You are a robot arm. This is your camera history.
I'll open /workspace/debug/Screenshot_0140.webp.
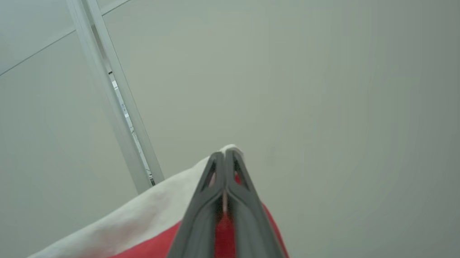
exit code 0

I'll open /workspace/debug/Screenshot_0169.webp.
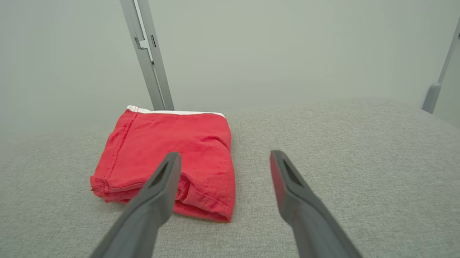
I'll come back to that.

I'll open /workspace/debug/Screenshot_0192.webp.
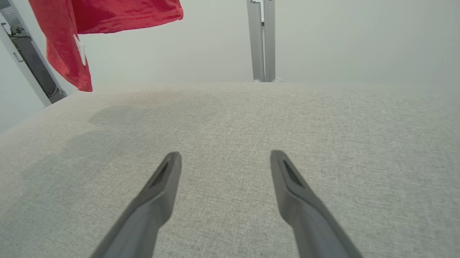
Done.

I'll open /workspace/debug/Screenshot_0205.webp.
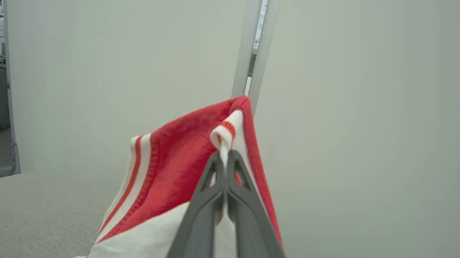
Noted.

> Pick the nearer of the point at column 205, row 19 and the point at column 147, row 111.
the point at column 205, row 19
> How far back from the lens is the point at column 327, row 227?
66.1 cm
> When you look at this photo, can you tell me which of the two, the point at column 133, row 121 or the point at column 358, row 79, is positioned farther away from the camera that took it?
the point at column 133, row 121
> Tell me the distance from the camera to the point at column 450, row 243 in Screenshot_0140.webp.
48.6 cm
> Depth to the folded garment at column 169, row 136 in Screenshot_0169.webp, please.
28.6 cm
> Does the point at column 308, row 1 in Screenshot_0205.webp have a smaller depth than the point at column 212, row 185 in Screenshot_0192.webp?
no
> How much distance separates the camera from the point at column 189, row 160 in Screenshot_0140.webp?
55.2 cm
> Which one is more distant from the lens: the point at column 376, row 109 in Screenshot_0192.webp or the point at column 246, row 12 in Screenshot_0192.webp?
the point at column 246, row 12 in Screenshot_0192.webp
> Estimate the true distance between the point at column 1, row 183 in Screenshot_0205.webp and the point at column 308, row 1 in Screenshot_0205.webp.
83.3 cm
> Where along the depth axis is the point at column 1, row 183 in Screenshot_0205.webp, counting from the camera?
42.9 cm
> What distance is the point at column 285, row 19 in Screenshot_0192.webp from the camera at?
64.2 cm
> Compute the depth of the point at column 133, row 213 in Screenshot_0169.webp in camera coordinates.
7.0 cm
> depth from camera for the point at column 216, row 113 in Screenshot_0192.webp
32.8 cm
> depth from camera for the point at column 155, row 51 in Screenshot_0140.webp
57.4 cm
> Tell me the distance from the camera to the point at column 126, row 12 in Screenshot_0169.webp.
65.4 cm
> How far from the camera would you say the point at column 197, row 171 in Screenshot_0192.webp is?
23.2 cm
